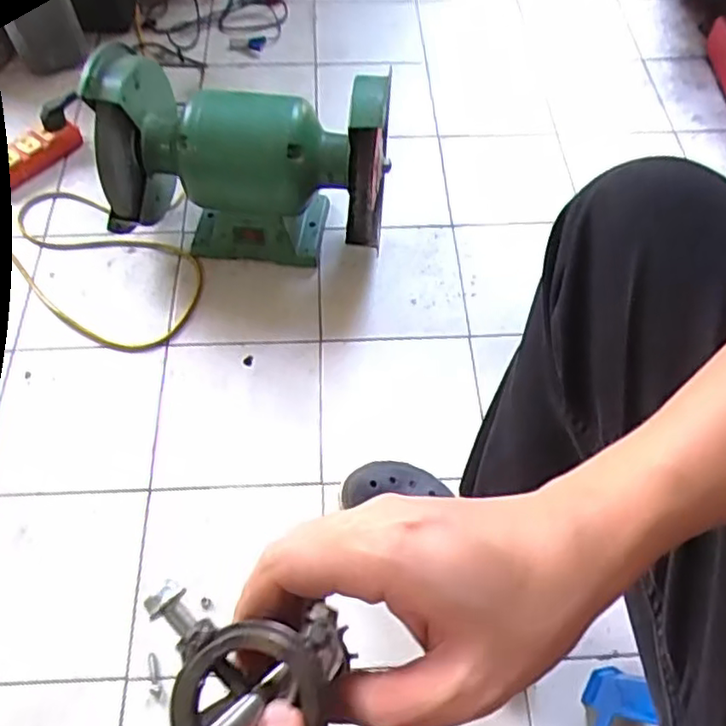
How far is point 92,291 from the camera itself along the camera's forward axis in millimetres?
914

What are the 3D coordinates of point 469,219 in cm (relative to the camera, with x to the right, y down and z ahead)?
(21.3, -28.6, 131.3)

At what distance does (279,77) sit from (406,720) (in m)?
1.22

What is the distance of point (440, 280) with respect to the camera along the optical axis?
92.0cm

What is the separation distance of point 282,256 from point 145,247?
20.7 cm

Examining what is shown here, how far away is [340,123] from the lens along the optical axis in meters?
1.21

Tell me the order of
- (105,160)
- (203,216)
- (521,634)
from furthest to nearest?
(203,216)
(105,160)
(521,634)

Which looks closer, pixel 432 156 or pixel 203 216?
pixel 203 216

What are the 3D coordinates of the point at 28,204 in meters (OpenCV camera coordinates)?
(-0.504, -0.238, 0.993)

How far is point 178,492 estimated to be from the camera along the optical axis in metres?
0.76

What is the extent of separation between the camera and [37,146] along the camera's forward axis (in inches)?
40.17

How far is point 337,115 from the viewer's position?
119.6cm

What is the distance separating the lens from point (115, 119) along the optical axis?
31.16 inches

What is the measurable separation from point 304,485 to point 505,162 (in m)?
0.70

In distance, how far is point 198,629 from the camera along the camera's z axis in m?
0.22

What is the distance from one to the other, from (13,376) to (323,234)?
0.45 meters

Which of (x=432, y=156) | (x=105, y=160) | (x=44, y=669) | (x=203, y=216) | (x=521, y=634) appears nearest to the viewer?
(x=521, y=634)

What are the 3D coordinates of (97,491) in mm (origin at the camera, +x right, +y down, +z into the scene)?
(-307, 148, 762)

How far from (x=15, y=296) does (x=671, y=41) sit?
47.92 inches

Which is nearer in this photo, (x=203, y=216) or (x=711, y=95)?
(x=203, y=216)

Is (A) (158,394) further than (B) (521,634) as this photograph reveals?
Yes

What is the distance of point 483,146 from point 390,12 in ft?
1.30

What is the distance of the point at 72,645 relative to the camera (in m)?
0.67
